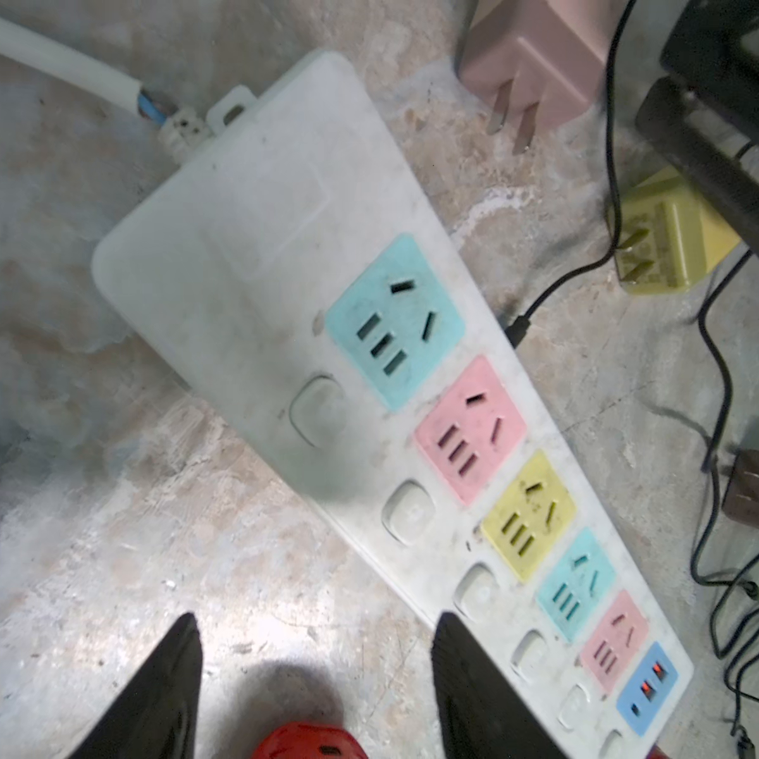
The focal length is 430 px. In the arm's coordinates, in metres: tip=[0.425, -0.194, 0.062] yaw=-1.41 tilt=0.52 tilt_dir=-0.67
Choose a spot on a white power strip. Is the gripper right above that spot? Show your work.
White power strip: pixel (284, 270)
Going straight down, the gripper lands at: (257, 531)
Error right in the image ≈ 0.000 m
Error up in the image ≈ 0.076 m
Image right, in the arm's axes = (cos(yaw), sin(yaw)) = (cos(-1.41), sin(-1.41)) = (0.160, -0.987)
Image up, in the arm's axes = (-sin(yaw), cos(yaw)) = (0.987, 0.160)
Move = error right · image right + error up · image up = 0.000 · (0.160, -0.987) + 0.076 · (0.987, 0.160) = (0.075, 0.012) m
Target = tip + move = (0.425, -0.194) + (0.075, 0.012) = (0.500, -0.182) m
Length of the move = √(0.075² + 0.012²) = 0.076 m
Lined up (within 0.02 m)? 0.076 ≥ 0.02, so no
